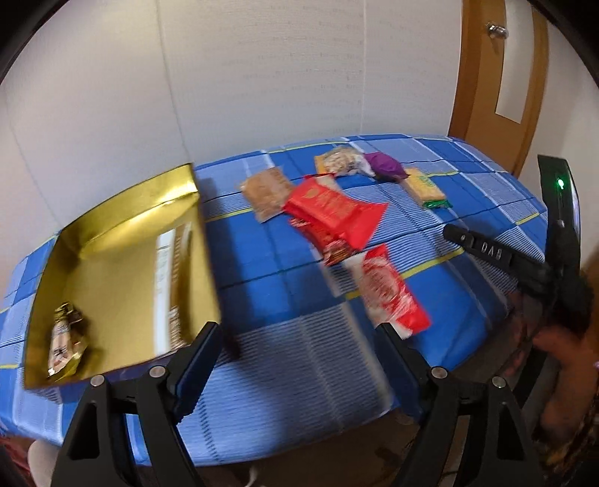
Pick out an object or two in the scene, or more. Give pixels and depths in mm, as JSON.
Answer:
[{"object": "red packet", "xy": [389, 292], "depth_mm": 182}, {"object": "desk", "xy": [285, 337], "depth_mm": 179}, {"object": "gold tin", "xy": [124, 240], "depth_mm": 270}]

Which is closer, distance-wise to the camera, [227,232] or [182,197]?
[227,232]

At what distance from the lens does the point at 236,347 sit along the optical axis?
0.175 m

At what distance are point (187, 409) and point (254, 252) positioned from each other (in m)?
0.188

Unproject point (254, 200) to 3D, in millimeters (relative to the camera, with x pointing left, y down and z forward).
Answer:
(52, -74, 275)

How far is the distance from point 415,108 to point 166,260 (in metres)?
0.663

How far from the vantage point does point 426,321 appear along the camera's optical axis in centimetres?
16.5

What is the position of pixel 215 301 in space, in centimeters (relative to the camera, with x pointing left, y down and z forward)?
(5.4, 2.7, 14.3)

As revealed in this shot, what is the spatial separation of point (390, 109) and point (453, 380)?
1.977 ft

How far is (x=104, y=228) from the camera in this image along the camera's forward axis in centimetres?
28.1

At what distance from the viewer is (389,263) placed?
201mm

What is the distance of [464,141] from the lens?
48.9 centimetres

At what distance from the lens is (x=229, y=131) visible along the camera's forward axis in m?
0.391

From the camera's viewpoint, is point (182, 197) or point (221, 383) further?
point (182, 197)

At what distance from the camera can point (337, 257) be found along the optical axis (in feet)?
0.711

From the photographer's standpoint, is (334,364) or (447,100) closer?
(334,364)

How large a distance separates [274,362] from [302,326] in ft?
0.124

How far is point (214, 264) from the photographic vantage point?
0.758 feet
